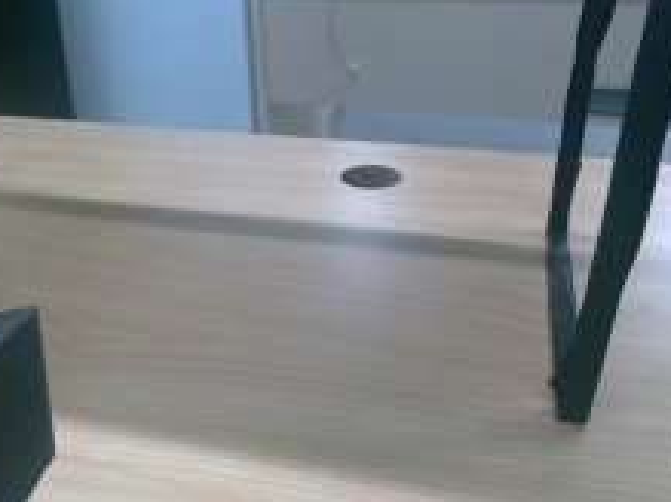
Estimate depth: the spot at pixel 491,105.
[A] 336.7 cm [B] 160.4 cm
[B]

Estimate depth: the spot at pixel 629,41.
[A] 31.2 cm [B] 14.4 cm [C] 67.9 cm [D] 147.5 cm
[D]

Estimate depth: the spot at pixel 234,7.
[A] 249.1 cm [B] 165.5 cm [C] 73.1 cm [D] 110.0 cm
[B]

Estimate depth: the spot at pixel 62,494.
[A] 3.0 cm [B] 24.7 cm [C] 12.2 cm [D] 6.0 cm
[B]

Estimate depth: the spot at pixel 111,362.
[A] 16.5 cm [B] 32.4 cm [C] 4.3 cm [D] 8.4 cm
[B]

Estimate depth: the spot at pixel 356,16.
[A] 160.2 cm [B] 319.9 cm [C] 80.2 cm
[A]

